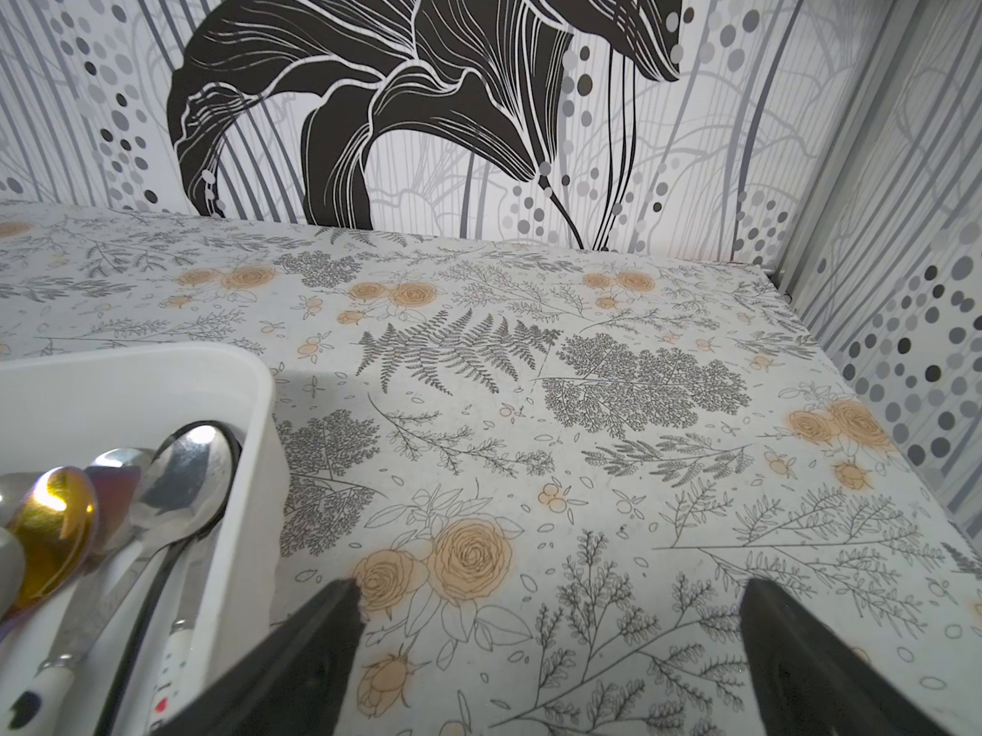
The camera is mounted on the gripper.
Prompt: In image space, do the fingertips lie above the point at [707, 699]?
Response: yes

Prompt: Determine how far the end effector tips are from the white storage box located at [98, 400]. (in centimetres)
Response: 23.6 centimetres

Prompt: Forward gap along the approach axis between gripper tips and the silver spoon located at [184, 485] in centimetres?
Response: 8.7 centimetres

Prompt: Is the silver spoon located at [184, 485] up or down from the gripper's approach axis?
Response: down

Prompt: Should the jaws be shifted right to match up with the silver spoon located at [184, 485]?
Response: no

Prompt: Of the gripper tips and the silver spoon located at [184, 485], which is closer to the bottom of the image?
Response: the gripper tips

